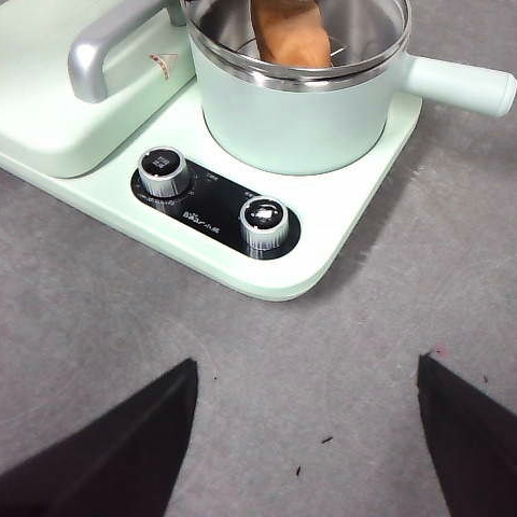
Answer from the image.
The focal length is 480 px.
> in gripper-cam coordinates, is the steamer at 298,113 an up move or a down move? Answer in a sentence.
Move up in the image.
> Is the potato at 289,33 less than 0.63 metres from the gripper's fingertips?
Yes
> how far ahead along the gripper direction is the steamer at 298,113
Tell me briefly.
0.229 metres along the approach axis.
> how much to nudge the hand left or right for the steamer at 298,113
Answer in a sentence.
It's 0.006 metres left.
